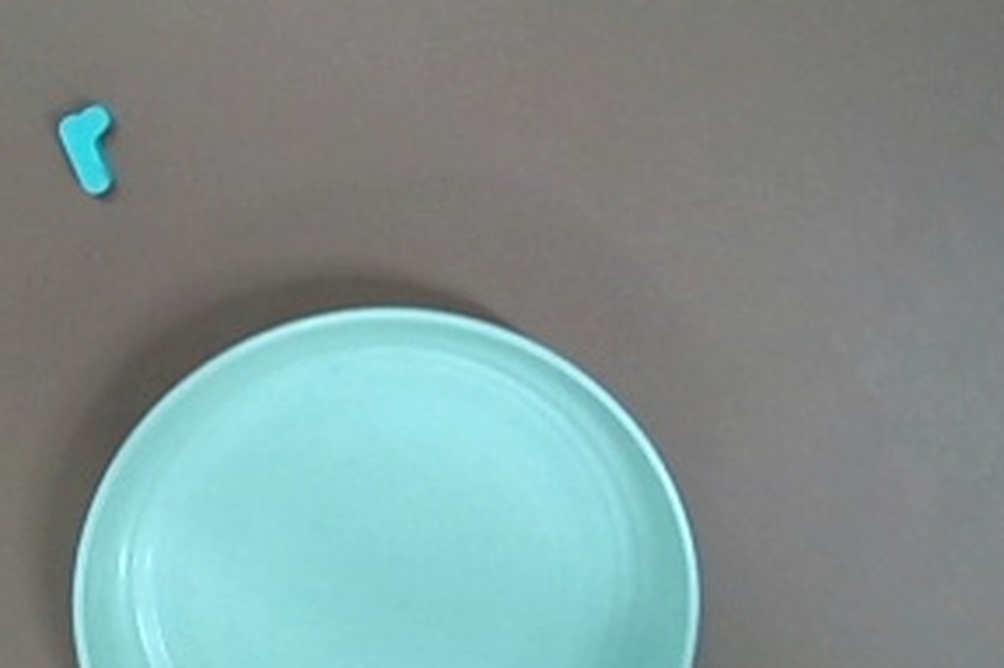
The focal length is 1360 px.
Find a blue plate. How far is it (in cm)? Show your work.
Position in the image: (386, 596)
Edges: (75, 601), (697, 601)
Apparent size = 697 - 75 = 622 px
True size ≈ 19.8 cm
Depth = focal length * true size / apparent size = 1360 * 19.8 / 622 = 43.3 cm
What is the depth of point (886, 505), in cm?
45.0
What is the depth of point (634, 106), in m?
0.426
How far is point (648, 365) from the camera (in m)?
0.441
